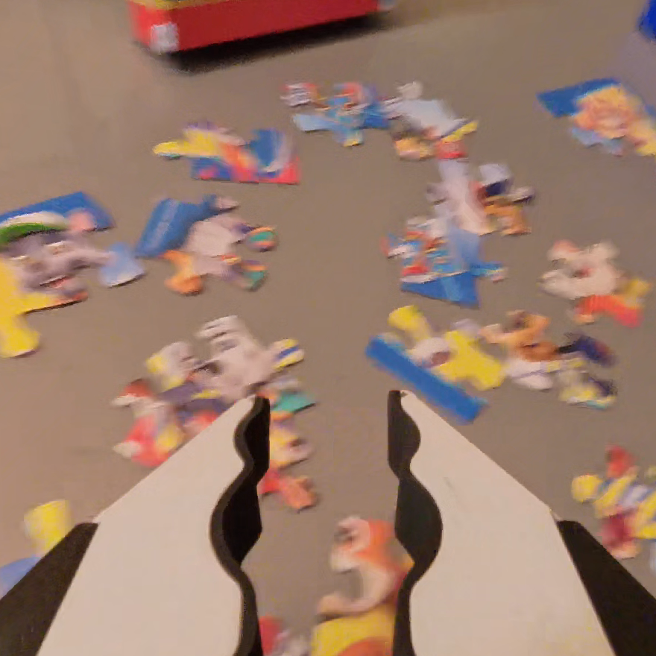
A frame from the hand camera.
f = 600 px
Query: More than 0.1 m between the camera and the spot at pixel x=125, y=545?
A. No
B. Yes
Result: A
